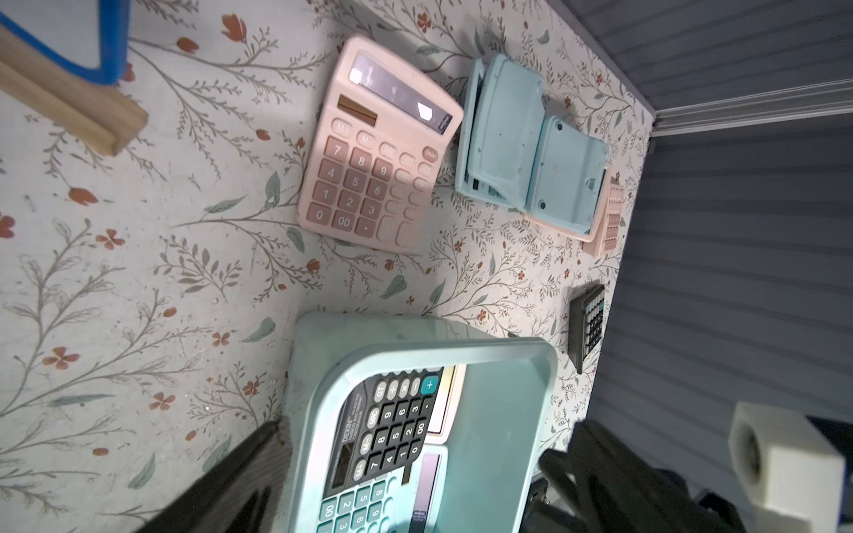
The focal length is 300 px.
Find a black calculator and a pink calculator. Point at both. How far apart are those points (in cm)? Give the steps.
Black calculator: at (383, 420), depth ≈ 25.6 cm
Pink calculator: at (389, 117), depth ≈ 25.6 cm
Offset in the image plane ≈ 24.3 cm
Depth offset = 25.6 - 25.6 = 0.0 cm
Distance = sqrt(offset in the image plane^2 + depth offset^2) = sqrt(24.3^2 + 0.0^2) = 24.3 cm
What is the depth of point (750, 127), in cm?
56.5
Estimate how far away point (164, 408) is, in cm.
22.4
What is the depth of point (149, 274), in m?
0.20
